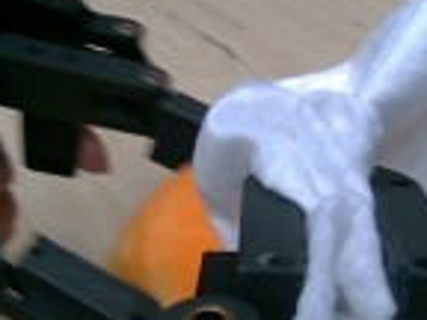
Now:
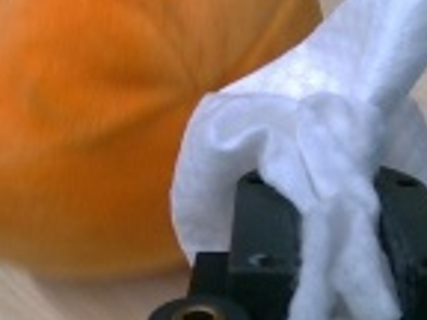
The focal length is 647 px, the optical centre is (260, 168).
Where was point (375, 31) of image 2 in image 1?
moved
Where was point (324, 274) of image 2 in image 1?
moved
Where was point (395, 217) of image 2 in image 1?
on the gripper
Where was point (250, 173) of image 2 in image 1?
moved
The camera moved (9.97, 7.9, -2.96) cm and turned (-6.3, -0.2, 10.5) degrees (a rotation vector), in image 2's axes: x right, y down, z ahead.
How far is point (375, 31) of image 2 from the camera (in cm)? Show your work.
Match in image 1: it moved, so can't triangulate
Depth ~ 10.8 cm
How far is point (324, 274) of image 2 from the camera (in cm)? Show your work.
Match in image 1: it moved, so can't triangulate
Depth ~ 8.2 cm
